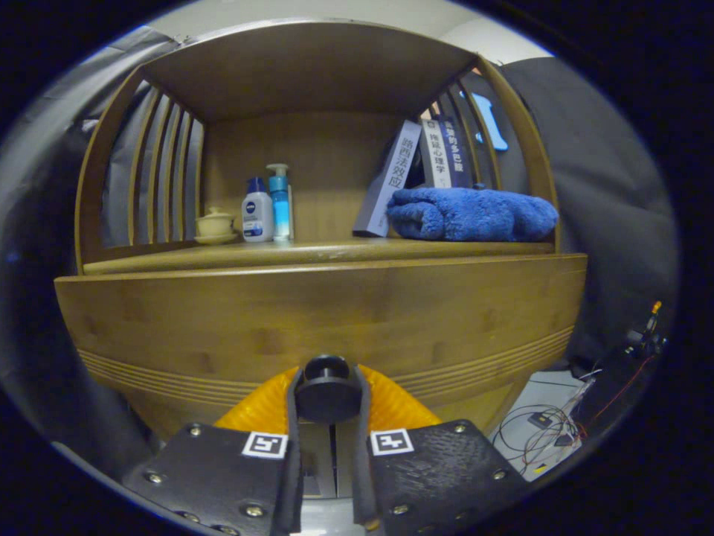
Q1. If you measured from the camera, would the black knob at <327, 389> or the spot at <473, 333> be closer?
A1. the black knob at <327, 389>

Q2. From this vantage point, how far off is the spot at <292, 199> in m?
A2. approximately 0.495 m

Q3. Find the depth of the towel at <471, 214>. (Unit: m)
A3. approximately 0.189 m

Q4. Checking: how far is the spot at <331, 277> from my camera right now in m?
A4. approximately 0.154 m

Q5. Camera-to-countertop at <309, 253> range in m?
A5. approximately 0.165 m

